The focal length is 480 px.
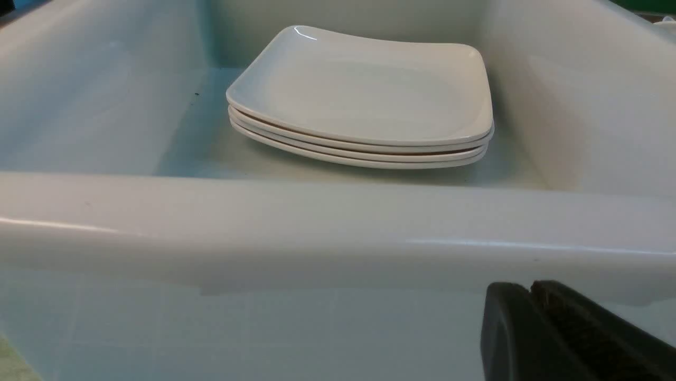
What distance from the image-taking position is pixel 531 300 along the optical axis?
103mm

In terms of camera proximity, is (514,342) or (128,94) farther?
(128,94)

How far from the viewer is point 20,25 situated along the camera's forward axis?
10.29 inches

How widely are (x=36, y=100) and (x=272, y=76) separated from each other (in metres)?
0.235

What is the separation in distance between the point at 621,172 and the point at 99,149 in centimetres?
34.7

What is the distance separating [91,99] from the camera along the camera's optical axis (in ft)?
1.004

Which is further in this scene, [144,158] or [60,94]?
[144,158]

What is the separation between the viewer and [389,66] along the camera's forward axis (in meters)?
0.508

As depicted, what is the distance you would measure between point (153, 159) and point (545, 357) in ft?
1.262

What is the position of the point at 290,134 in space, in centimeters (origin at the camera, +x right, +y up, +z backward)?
(-4.0, 5.0, -38.9)

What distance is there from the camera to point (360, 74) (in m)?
0.488

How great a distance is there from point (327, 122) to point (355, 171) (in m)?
0.050

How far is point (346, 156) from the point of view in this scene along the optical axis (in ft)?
1.278

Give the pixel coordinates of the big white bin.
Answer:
(338, 233)

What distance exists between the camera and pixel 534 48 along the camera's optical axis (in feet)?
1.482

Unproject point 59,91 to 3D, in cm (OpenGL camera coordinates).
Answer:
(-15.9, 6.0, -27.2)

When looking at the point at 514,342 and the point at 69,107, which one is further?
the point at 69,107

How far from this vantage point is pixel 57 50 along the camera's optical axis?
0.891 feet
